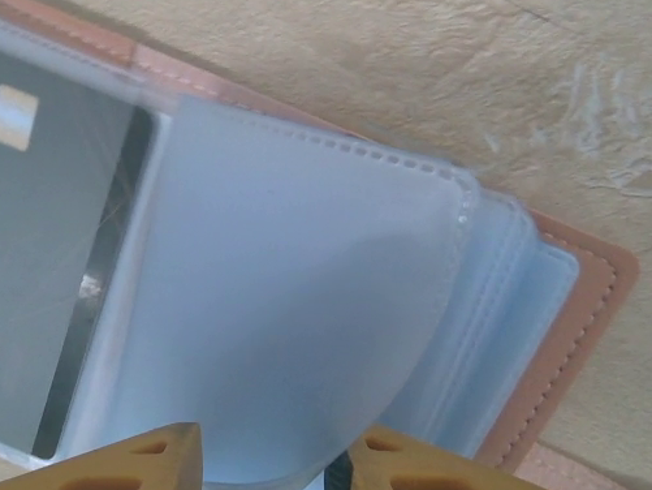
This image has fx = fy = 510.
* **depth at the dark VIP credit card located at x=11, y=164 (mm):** 112
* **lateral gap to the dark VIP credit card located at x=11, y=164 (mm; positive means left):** 57
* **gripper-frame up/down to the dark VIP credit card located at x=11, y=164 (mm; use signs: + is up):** 40
